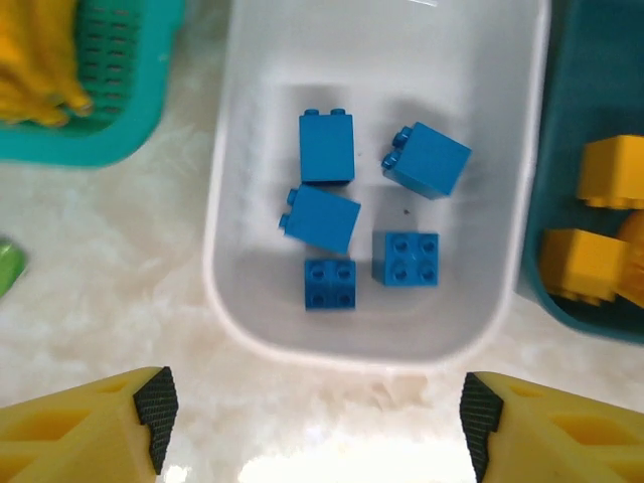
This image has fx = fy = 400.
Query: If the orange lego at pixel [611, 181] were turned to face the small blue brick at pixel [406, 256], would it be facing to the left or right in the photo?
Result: Left.
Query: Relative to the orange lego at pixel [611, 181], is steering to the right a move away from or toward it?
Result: Toward.
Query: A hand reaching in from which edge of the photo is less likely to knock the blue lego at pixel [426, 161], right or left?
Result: Left.
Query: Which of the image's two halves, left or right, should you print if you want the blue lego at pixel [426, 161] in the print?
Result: Right.
